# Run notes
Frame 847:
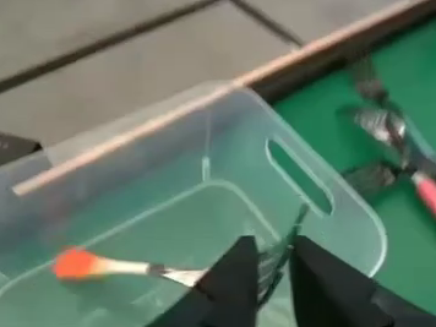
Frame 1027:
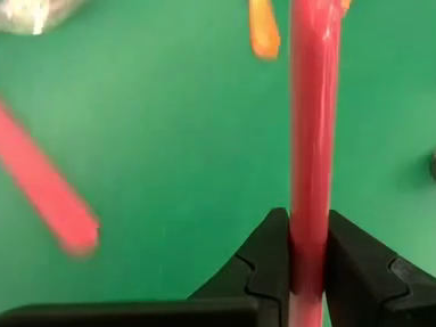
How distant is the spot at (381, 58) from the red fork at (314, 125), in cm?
Approximately 27.9 centimetres.
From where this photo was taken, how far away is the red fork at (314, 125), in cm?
The camera is 7.2 centimetres from the red fork at (314, 125).
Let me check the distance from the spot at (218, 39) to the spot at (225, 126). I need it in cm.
Roughly 6.3 centimetres in a straight line.
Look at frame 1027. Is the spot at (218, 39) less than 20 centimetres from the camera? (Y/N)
N
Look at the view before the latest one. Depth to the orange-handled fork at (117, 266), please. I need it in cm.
About 24.1 centimetres from the camera.
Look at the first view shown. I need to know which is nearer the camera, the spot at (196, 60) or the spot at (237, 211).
The spot at (237, 211), I think.
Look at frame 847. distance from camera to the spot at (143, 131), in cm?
23.5 centimetres, roughly.
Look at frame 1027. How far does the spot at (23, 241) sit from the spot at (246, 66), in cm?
I get 17.8 centimetres.
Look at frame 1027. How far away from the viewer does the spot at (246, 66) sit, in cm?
Its depth is about 26.9 centimetres.
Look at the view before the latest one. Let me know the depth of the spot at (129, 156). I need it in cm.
About 24.9 centimetres.
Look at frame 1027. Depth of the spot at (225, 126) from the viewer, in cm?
Close to 26.0 centimetres.
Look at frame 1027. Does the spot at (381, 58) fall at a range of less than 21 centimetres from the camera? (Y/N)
N
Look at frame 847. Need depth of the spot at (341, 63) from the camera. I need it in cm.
About 36.2 centimetres from the camera.
